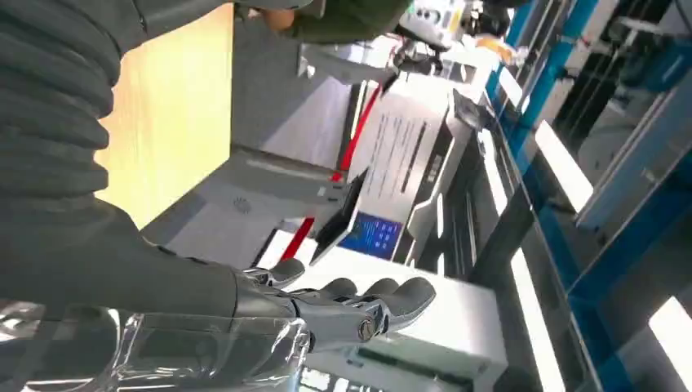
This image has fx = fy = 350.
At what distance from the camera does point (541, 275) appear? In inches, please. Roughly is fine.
Somewhere near 122 inches.
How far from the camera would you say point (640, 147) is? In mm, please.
Approximately 2158 millimetres.
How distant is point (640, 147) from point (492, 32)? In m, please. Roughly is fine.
roughly 1.18 metres
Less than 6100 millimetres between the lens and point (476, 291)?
Yes.
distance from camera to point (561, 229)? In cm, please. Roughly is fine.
306 centimetres, roughly.
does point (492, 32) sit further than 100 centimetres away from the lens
Yes.
